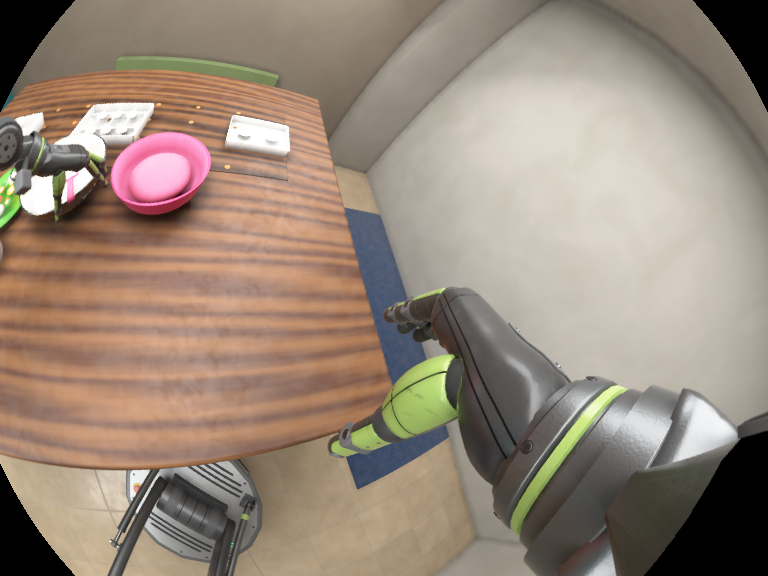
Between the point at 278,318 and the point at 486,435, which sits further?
the point at 278,318

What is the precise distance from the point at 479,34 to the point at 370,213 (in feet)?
5.437

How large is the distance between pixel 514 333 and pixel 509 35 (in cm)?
212.7

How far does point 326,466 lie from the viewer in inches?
39.74

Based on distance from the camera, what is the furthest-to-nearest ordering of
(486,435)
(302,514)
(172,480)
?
1. (302,514)
2. (172,480)
3. (486,435)

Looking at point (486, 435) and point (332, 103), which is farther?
point (332, 103)

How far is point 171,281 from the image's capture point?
0.365m

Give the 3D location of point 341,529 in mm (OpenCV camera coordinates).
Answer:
(-215, 1223, 862)

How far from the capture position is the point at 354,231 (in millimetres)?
1792

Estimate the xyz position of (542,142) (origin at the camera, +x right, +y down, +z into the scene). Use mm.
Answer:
(844, -775, 1015)

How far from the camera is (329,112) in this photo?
1657mm

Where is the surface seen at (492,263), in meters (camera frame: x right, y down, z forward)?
(0.601, -0.136, 1.317)

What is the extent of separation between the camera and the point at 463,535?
1178mm

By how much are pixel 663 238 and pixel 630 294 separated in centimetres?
30.7

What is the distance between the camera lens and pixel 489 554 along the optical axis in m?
0.956

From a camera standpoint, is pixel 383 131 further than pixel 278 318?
Yes

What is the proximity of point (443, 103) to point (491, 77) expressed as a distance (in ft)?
1.396

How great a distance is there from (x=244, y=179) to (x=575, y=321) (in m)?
1.405

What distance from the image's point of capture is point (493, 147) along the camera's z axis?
1.249 metres

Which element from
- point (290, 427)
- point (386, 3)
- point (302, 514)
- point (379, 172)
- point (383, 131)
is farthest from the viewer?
point (379, 172)

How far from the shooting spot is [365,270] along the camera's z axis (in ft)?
5.572

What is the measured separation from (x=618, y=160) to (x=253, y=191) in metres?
1.480

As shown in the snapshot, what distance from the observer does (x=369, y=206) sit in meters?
2.035
